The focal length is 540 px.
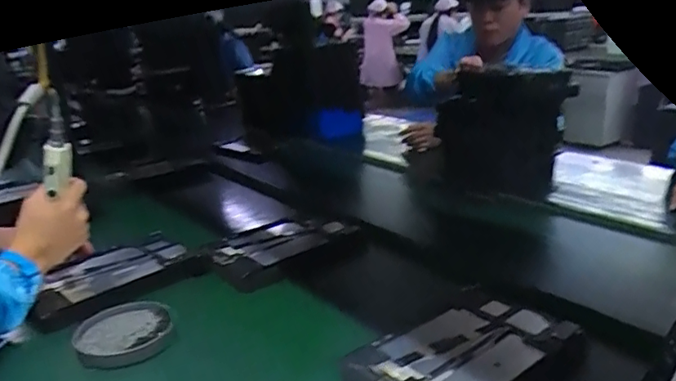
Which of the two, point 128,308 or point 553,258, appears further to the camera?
point 553,258

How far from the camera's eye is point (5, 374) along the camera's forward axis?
1.999 feet

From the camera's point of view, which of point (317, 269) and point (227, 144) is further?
point (227, 144)

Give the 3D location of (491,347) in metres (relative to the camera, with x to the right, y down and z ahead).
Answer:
(0.169, 0.173, 0.597)

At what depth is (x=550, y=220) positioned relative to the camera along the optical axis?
111.7 cm

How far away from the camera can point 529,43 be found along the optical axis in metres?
1.63

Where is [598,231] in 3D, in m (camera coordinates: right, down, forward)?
(0.519, 0.082, 1.080)

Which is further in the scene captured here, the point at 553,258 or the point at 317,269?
the point at 553,258

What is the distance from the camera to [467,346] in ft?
1.96

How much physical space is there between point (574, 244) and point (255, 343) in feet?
2.34

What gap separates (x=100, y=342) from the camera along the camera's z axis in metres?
0.66

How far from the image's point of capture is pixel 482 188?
53.18 inches

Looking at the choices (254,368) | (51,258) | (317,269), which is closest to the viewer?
(254,368)

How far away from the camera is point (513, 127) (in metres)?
1.26

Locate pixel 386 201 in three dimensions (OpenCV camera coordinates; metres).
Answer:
(0.138, 0.031, 1.536)

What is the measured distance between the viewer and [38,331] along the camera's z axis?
2.344ft

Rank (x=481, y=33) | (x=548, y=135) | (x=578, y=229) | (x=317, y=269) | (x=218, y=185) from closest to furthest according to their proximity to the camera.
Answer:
(x=317, y=269)
(x=578, y=229)
(x=548, y=135)
(x=218, y=185)
(x=481, y=33)

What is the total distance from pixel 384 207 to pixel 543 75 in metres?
0.56

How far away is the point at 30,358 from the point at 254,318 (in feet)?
0.87

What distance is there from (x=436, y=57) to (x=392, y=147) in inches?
15.15

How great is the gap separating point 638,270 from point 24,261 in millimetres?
1043

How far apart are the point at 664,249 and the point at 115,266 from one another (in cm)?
98.2

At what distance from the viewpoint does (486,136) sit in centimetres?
128.8
